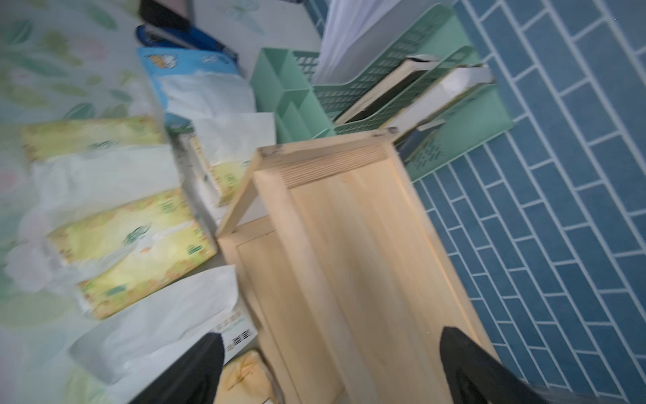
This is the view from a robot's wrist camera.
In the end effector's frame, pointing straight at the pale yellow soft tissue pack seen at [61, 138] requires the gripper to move up.
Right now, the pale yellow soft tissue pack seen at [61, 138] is 363 mm from the gripper tips.
